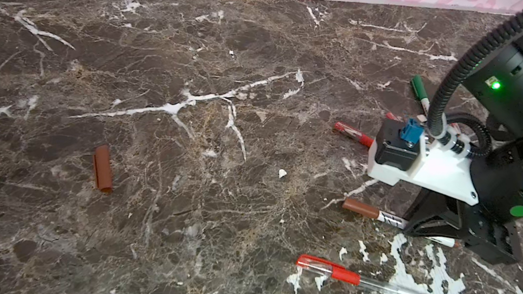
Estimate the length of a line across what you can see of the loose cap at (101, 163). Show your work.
True span ≈ 4.5 cm
Edges: (100, 145), (105, 193)
Span in pixels = √((105 − 100)² + (193 − 145)²) = 48 px
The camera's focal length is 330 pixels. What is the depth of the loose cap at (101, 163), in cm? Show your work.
Depth = focal length × true span / span in pixels = 330 × 4.5 / 48 = 30.9 cm
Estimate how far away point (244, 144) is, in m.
0.38
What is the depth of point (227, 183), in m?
0.35
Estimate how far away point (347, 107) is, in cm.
45.3
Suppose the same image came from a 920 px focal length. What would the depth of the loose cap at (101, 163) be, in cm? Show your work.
Depth = focal length × true span / span in pixels = 920 × 4.5 / 48 = 86.2 cm
